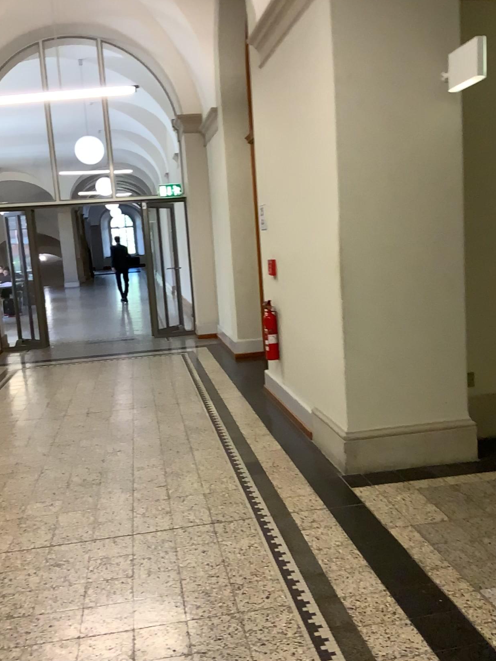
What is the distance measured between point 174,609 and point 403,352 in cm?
205

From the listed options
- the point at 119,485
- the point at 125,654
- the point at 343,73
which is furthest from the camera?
the point at 119,485

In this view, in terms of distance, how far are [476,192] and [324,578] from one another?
8.80 ft

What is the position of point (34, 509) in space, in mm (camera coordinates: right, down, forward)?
(-1195, 1003, 3569)

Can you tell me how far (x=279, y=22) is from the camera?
433cm

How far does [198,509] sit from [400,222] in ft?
6.52

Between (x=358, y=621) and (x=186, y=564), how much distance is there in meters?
0.84

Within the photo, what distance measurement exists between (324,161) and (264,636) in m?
2.51

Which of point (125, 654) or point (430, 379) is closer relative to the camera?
point (125, 654)

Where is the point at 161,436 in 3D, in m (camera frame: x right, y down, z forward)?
(-0.64, 0.79, 4.74)

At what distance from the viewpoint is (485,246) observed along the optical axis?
416cm

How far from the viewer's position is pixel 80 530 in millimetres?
3262

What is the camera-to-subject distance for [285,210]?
4.84 metres

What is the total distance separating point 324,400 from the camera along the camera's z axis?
13.7 ft

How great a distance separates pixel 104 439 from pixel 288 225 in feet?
6.92

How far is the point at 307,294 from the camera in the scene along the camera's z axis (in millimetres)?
4437

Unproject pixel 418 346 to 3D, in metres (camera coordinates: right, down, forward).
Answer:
(1.02, 0.09, 3.86)

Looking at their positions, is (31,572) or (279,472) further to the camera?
(279,472)

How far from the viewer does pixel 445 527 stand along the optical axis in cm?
305

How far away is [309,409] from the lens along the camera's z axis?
177 inches

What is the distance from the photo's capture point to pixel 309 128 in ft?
12.8

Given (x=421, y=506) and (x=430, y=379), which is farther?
(x=430, y=379)

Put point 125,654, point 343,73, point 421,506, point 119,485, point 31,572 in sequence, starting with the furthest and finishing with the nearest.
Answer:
1. point 119,485
2. point 343,73
3. point 421,506
4. point 31,572
5. point 125,654
